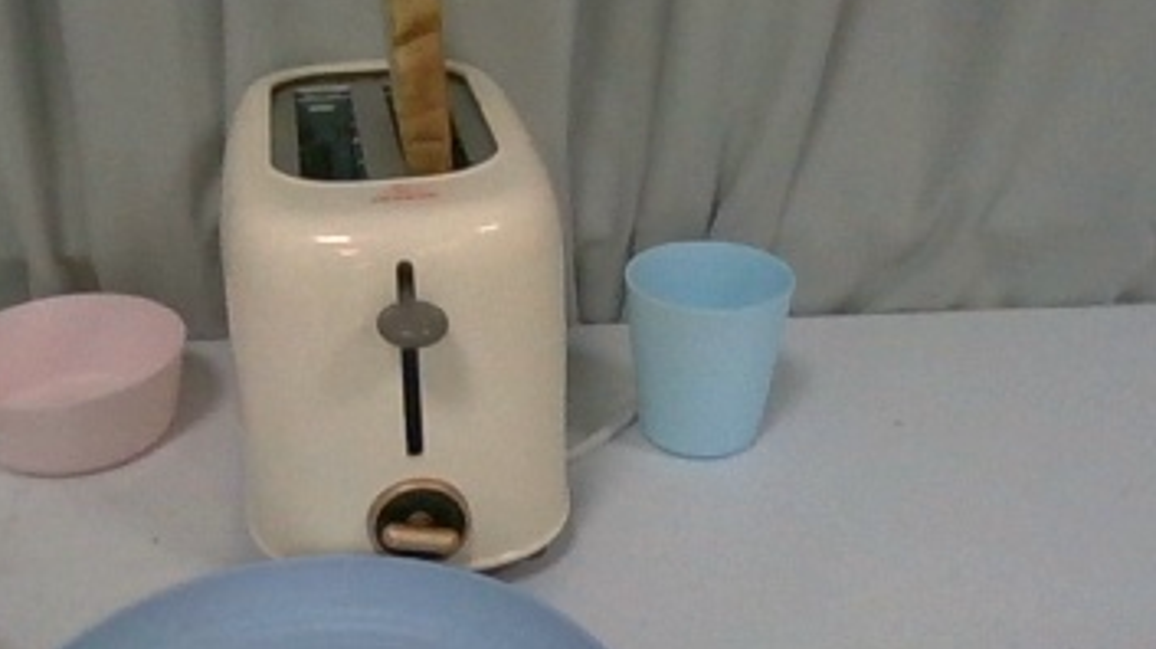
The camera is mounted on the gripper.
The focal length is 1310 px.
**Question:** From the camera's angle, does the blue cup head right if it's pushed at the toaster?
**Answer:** no

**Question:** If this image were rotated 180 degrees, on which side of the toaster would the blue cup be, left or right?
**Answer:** left

